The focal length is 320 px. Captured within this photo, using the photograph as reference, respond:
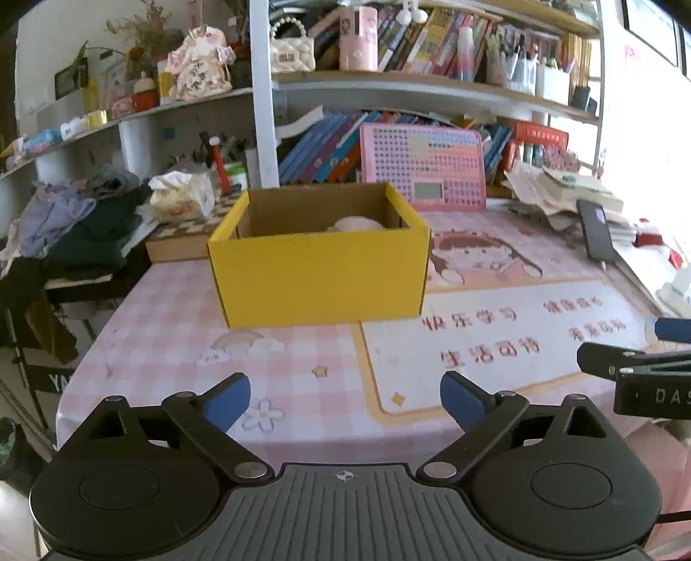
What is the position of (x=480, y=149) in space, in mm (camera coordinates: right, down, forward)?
(342, -380, 714)

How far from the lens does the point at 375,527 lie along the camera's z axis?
0.045 metres

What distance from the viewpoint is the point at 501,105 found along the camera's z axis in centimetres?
83.0

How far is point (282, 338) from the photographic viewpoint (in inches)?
14.48

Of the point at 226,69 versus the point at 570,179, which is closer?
the point at 226,69

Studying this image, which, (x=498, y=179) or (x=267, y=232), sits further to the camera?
(x=498, y=179)

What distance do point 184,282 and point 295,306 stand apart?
23.2 centimetres

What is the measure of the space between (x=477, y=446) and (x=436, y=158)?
770 mm

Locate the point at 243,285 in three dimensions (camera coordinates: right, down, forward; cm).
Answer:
(-11.6, -1.4, 35.1)

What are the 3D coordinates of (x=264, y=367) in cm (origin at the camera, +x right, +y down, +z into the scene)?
(-8.7, 7.4, 32.9)

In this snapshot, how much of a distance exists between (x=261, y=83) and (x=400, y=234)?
1.706 ft

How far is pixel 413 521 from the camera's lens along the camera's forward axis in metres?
0.045

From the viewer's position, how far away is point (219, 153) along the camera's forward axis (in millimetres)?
675

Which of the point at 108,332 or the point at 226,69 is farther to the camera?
the point at 226,69

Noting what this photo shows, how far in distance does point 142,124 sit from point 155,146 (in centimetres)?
11.2

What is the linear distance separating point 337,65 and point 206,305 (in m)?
0.620

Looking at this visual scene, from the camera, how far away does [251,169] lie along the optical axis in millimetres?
756

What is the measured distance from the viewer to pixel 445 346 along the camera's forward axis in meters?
0.351

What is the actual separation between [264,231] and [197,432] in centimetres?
49.2

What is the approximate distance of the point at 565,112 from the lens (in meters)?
0.688

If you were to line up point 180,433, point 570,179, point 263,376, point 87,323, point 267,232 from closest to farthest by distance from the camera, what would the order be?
point 180,433 < point 263,376 < point 267,232 < point 570,179 < point 87,323

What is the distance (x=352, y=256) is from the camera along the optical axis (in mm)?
345

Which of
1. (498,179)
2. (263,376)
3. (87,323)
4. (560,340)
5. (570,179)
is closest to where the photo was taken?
(263,376)
